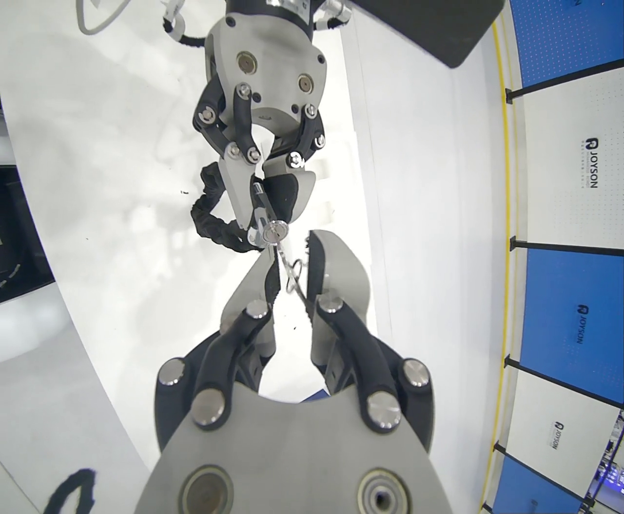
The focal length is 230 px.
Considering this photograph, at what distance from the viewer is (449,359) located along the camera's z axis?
204.5 centimetres

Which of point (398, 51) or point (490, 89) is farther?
point (490, 89)

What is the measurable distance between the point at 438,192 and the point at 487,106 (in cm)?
111.5

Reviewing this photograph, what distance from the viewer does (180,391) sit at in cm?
6.3

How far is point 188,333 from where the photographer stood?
0.426m

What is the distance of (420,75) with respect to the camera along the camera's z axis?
4.881ft

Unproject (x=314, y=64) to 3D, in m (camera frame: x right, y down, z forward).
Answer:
(0.008, -0.127, 0.151)

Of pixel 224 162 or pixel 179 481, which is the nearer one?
pixel 179 481

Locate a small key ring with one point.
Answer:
(294, 272)

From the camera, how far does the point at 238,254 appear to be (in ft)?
1.479

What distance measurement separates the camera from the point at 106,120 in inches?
12.96

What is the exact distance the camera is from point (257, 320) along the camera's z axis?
0.276ft

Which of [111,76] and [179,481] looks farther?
[111,76]

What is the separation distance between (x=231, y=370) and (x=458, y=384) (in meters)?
2.953

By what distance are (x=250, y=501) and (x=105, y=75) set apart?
50.7 centimetres

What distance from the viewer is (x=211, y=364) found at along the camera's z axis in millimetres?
66

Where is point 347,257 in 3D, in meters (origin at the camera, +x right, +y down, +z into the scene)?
(0.020, 0.004, 0.104)

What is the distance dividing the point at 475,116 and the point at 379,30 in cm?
118.6
